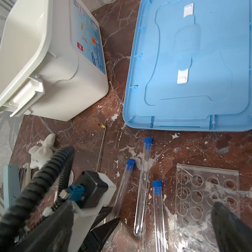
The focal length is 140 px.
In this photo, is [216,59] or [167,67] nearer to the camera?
[216,59]

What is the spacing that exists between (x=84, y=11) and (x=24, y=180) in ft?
1.714

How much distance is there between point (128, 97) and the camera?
1.058 ft

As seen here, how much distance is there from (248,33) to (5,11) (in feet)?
2.972

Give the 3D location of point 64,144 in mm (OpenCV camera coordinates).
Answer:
(-181, 52, 448)

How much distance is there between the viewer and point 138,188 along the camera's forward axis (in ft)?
0.881

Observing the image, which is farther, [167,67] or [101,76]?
[101,76]

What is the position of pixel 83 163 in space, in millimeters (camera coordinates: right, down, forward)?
(-106, 91, 377)

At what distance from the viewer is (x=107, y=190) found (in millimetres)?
174

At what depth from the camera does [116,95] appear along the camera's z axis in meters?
0.363

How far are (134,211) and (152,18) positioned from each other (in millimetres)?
401

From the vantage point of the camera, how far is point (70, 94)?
344 millimetres

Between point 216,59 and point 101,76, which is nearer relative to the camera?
point 216,59

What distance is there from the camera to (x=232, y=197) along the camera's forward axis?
0.585 feet

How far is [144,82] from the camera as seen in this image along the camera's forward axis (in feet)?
1.015

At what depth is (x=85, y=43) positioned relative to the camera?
34.5 cm

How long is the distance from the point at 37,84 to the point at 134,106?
0.184m
